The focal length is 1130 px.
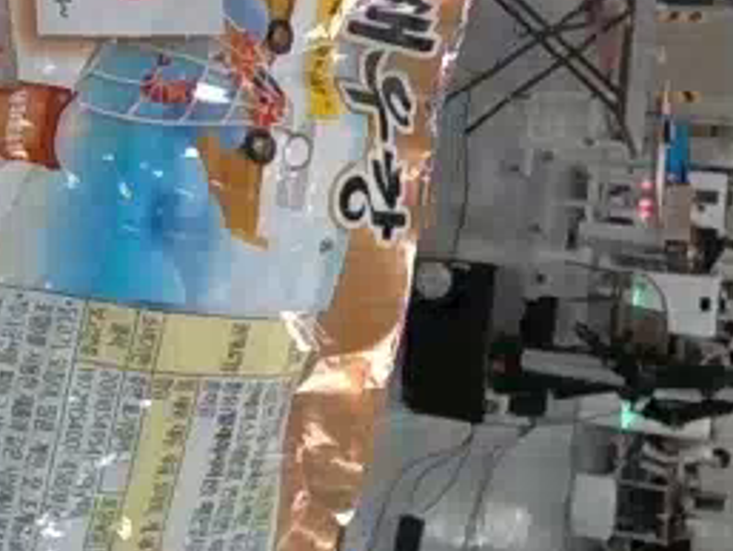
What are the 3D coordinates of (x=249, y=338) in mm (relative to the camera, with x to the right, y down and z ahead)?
(-20, 10, 196)

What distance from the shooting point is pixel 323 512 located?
22.1 cm

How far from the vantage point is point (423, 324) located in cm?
398.2

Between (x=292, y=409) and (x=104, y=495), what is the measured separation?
35 mm

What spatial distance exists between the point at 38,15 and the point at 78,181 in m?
0.03

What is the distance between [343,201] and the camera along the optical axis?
19.9 cm

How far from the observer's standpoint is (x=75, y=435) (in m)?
0.19

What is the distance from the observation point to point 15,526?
19.1cm

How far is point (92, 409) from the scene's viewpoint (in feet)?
0.62

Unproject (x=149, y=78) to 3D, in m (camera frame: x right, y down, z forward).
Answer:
(-0.035, -0.032, 0.178)

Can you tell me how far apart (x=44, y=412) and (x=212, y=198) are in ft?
0.14

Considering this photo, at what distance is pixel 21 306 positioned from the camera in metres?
0.18

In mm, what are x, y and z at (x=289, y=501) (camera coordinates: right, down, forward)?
(-14, 41, 213)

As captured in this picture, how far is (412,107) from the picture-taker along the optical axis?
0.20 m

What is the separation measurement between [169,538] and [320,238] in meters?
0.06

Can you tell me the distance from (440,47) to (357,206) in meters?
0.03

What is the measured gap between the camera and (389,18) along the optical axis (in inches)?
7.60
